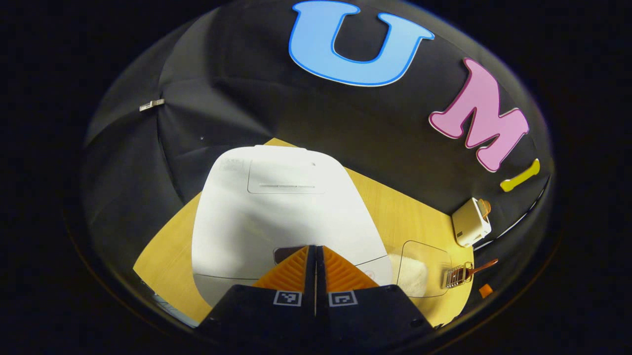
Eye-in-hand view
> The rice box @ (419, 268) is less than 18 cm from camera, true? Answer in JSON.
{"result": false}
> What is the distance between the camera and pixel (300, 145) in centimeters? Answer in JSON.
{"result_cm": 57.9}
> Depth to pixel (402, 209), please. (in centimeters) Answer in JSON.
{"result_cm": 53.0}
